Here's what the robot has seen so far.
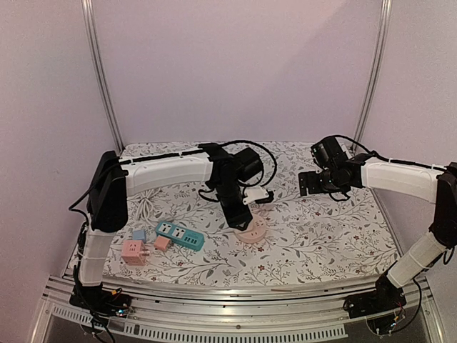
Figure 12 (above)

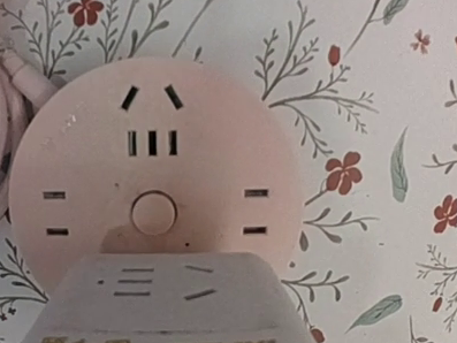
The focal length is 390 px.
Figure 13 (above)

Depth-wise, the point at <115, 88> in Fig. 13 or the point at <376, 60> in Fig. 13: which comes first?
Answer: point at <115, 88> in Fig. 13
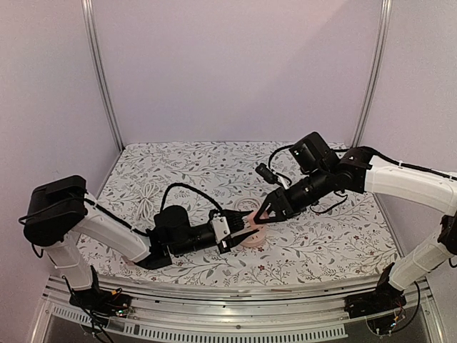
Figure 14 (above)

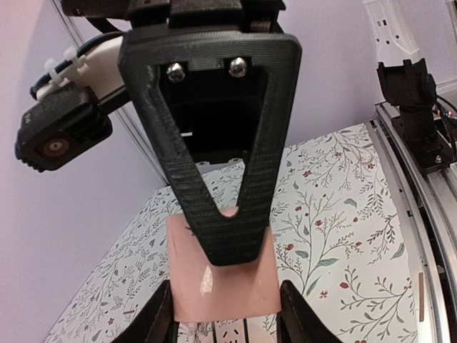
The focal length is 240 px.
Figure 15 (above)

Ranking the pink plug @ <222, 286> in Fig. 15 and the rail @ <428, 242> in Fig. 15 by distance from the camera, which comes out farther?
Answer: rail
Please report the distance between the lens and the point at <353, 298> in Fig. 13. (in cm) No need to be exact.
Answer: 17
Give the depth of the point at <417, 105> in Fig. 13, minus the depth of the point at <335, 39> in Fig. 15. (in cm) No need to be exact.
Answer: -33
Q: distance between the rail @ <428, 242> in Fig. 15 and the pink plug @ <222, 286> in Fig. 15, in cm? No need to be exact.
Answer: 29
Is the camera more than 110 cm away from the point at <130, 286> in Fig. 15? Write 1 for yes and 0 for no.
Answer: 0
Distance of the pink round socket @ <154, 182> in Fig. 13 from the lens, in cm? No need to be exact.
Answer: 12
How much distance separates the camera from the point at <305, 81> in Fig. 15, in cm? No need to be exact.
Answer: 57
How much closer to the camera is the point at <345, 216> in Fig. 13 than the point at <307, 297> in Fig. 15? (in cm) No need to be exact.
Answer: 8
